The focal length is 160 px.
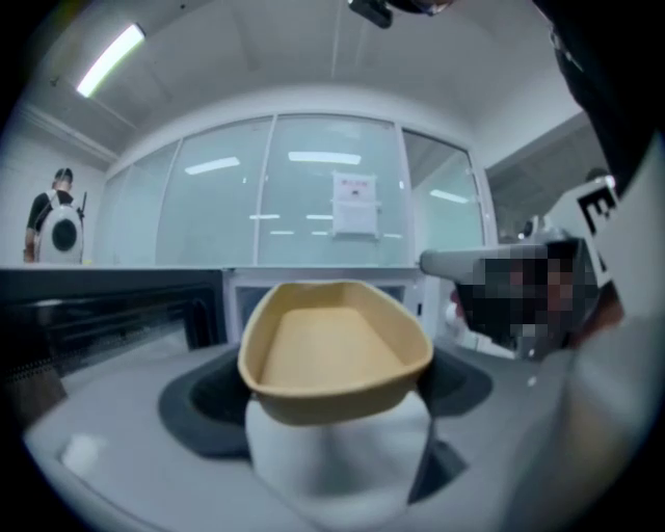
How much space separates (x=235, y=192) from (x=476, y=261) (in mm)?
1341

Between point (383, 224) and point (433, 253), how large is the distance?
1012 mm

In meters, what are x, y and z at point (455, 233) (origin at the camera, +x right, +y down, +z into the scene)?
(1.124, -0.317, 1.223)

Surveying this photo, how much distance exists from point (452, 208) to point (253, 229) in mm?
1712

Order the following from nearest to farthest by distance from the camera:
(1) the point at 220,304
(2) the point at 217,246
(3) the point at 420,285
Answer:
(1) the point at 220,304 → (3) the point at 420,285 → (2) the point at 217,246

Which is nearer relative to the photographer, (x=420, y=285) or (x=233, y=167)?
(x=420, y=285)

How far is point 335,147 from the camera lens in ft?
3.41

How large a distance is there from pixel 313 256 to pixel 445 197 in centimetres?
132.2

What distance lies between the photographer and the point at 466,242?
1231 millimetres

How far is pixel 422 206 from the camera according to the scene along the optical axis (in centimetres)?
118.5

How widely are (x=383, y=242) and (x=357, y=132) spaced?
965 millimetres

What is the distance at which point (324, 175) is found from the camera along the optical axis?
3.374 ft

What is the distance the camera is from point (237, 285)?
217 mm

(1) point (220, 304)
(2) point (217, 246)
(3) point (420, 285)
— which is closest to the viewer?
(1) point (220, 304)

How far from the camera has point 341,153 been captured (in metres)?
1.04

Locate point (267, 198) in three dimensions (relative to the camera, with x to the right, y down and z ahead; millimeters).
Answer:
(-465, -478, 995)

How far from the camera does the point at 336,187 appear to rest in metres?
1.03

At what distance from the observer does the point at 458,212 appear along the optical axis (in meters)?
1.23

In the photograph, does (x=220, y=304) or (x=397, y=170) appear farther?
(x=397, y=170)

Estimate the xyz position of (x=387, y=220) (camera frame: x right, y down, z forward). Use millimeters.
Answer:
(376, -332, 1060)

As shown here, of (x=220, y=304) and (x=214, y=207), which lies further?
(x=214, y=207)

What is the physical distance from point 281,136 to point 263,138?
0.497ft

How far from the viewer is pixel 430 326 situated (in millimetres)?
232
